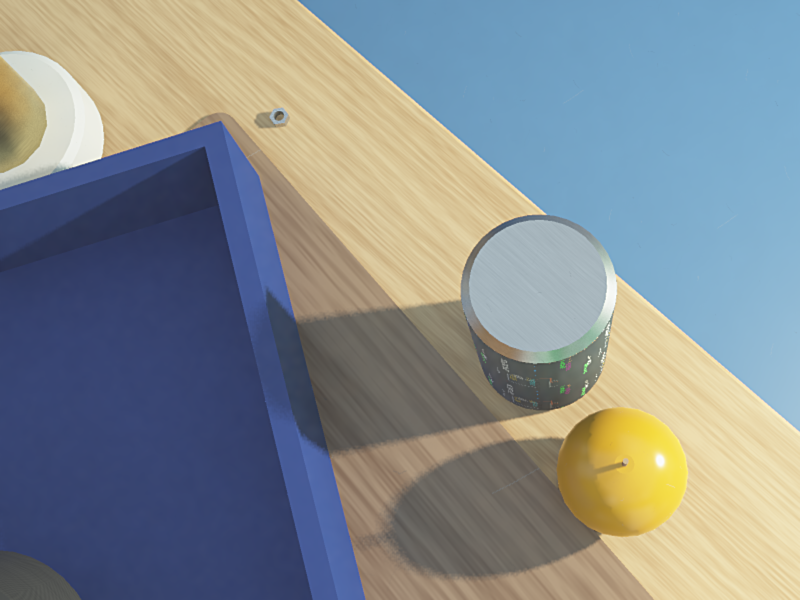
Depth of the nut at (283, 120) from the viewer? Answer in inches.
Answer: 25.3 inches.
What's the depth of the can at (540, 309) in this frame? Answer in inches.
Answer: 18.6 inches.
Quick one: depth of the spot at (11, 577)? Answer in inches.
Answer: 19.7 inches.
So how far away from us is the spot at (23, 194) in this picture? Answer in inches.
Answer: 22.5 inches.
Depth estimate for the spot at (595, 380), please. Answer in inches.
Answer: 22.4 inches.
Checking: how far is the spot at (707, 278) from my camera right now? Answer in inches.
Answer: 48.6 inches.
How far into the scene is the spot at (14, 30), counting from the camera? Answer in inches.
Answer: 27.2 inches.
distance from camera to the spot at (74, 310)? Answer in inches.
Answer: 24.8 inches.
